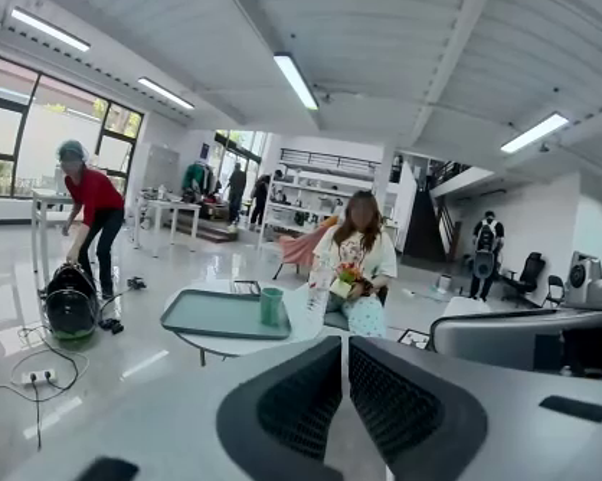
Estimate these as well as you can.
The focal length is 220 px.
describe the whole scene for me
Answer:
it's a bright white room with a shiny floor, big windows and long ceiling lights. a woman with long hair sits behind a round table with a green tray and cup on it, while someone in a red top bends over a dark machine on the left. more people are standing further back near tables and shelves, and there's a staircase on the right.
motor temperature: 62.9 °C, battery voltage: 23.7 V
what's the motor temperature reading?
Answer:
62.9 °c
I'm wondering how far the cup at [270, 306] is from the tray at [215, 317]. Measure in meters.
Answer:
Roughly 0.16 m
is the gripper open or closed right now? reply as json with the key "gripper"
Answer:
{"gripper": "closed"}
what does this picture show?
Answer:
a robot gripper's view of a bright indoor workspace with several people around and a round white table holding a green tray and cup.
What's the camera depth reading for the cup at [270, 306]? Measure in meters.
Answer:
Roughly 0.58 m
